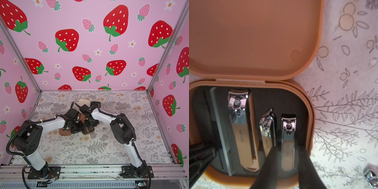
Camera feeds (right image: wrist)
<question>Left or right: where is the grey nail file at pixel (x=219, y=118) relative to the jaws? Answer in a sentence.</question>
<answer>Measured against the claw, the grey nail file at pixel (x=219, y=118) lies left.</answer>
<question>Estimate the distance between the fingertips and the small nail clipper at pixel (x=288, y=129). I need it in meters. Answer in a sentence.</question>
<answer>The small nail clipper at pixel (x=288, y=129) is located 0.023 m from the end effector's fingertips.</answer>
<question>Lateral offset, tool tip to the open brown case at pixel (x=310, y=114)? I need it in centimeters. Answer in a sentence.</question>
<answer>Measured sideways from the fingers, the position of the open brown case at pixel (x=310, y=114) is 1.7 cm right.</answer>
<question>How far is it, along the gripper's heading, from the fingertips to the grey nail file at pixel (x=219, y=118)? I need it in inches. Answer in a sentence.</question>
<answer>Looking down the gripper's axis, the fingertips are behind the grey nail file at pixel (x=219, y=118) by 0.4 in.</answer>
